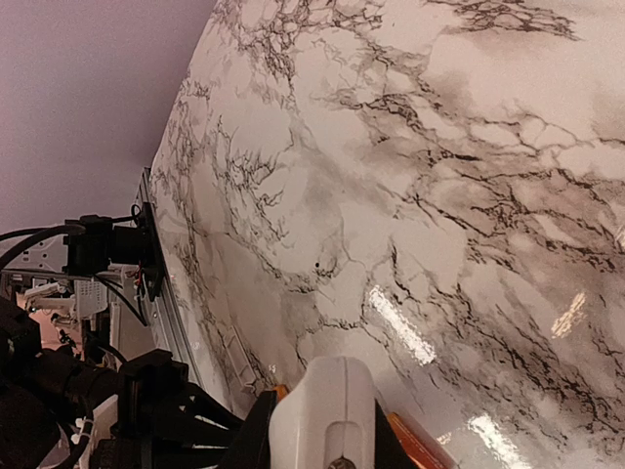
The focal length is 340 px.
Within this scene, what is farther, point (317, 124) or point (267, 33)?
point (267, 33)

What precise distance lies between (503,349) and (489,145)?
86mm

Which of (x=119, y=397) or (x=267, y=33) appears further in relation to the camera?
(x=267, y=33)

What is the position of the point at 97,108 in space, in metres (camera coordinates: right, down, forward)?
(-0.392, -0.232, 0.524)

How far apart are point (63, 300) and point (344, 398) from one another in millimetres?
1503

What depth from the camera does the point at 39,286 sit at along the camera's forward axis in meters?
1.039

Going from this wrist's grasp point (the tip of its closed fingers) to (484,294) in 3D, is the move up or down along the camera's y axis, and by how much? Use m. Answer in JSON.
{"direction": "up", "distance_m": 0.025}

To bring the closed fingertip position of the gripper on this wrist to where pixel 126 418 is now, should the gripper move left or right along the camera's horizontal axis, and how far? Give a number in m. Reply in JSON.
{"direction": "left", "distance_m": 0.120}

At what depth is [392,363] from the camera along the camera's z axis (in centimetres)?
15.5

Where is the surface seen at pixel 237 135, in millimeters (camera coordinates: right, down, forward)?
(-65, -94, 314)

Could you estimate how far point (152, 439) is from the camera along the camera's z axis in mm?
175

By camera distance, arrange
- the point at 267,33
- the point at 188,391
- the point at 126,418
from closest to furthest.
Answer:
the point at 126,418 < the point at 188,391 < the point at 267,33

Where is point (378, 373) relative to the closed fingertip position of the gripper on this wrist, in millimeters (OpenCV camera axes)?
(36, 22, 67)

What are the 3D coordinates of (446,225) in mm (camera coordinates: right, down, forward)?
(64, -3, 142)

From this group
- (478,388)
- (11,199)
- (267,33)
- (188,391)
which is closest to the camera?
(478,388)

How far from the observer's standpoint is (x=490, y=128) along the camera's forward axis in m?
0.127

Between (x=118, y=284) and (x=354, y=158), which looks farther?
(x=118, y=284)

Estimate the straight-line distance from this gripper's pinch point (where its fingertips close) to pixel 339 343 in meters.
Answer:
0.093

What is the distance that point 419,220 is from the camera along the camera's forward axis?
0.504 ft

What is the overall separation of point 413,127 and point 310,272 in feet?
0.351

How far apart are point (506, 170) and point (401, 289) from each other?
74 millimetres

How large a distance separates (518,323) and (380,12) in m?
0.195

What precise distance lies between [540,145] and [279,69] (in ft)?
0.732

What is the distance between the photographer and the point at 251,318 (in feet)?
0.851

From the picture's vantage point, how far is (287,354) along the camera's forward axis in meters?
0.219

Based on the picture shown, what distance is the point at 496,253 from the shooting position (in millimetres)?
122

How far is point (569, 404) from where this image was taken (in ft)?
0.287
